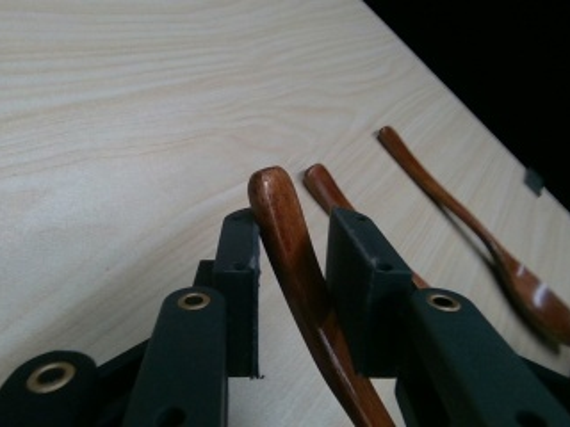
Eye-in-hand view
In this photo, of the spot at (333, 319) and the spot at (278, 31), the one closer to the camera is the spot at (333, 319).
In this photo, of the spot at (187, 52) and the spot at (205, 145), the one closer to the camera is the spot at (205, 145).
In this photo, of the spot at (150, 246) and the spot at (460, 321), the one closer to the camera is the spot at (460, 321).
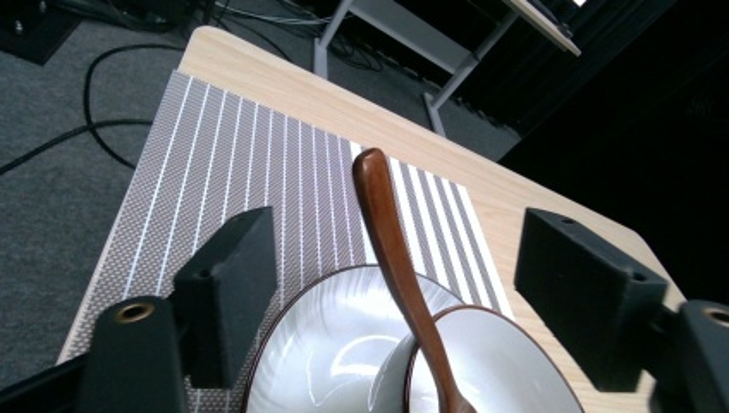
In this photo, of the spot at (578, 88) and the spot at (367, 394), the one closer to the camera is the spot at (367, 394).
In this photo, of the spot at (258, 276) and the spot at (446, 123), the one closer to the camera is the spot at (258, 276).
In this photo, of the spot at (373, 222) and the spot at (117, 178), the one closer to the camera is the spot at (373, 222).
